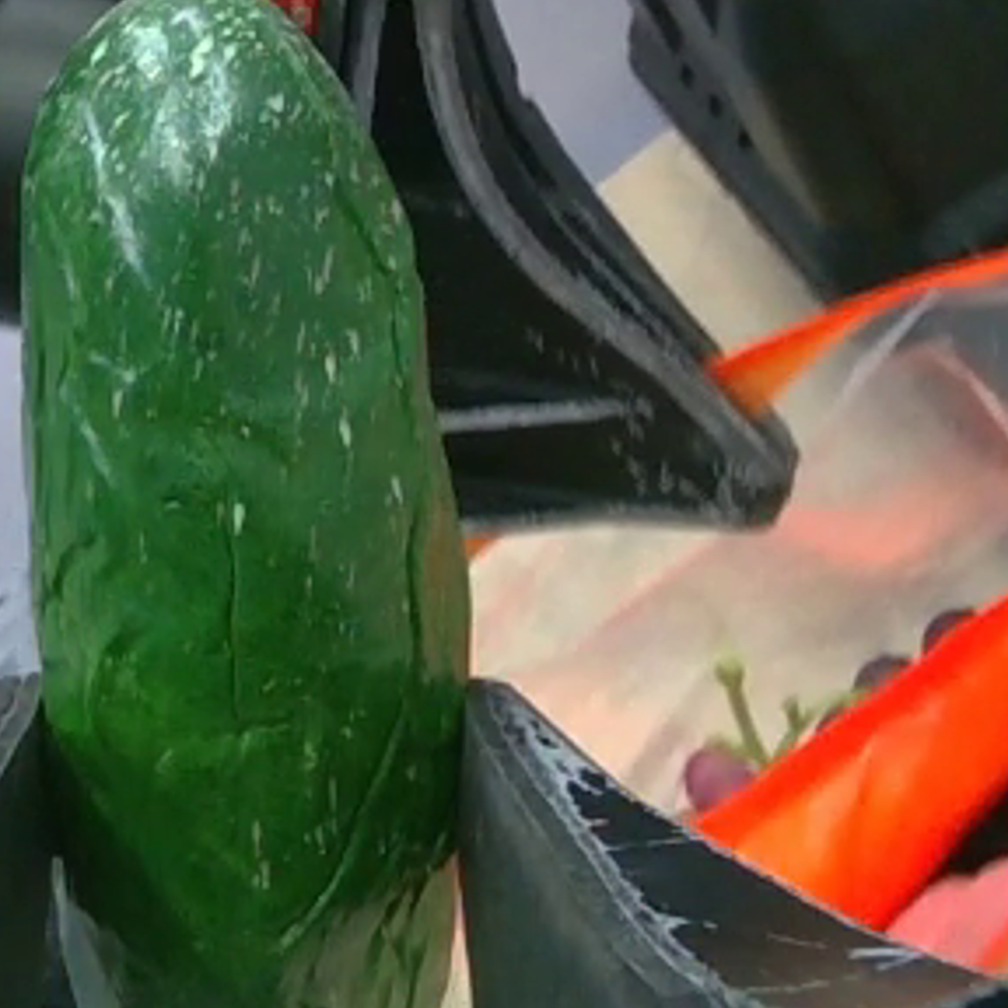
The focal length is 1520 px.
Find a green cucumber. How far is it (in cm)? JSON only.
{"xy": [243, 526], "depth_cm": 11.6}
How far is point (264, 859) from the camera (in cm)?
12.0
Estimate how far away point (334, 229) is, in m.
0.118
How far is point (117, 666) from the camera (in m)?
0.120
